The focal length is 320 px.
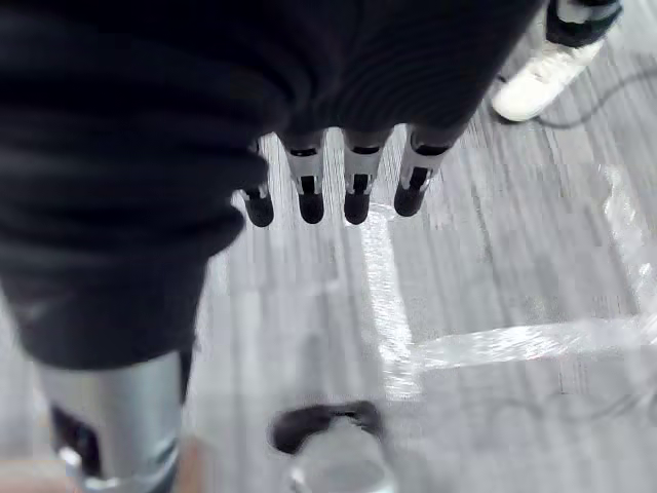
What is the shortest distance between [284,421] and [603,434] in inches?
21.11

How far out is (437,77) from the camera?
0.078 metres

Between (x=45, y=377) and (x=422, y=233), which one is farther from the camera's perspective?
(x=422, y=233)

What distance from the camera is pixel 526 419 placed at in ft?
1.776

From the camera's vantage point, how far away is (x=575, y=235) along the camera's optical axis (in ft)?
1.954

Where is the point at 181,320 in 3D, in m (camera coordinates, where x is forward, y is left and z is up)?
(0.078, 0.031, -0.014)

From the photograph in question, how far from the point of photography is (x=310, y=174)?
154mm

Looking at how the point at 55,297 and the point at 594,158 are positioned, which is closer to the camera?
the point at 55,297

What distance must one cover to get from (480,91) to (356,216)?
0.113m

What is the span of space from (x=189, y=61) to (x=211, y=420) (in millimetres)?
641

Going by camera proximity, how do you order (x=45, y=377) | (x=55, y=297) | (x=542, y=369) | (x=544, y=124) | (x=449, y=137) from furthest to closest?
(x=544, y=124) → (x=542, y=369) → (x=449, y=137) → (x=45, y=377) → (x=55, y=297)

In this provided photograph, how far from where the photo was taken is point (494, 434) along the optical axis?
21.28 inches

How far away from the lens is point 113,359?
3.17 inches

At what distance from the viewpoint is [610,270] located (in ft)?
1.920

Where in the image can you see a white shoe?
(540, 77)

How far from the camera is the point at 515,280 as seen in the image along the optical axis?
585 millimetres

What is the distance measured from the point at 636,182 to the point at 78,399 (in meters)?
0.886

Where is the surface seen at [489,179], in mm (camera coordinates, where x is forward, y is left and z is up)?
(632, -345, 163)
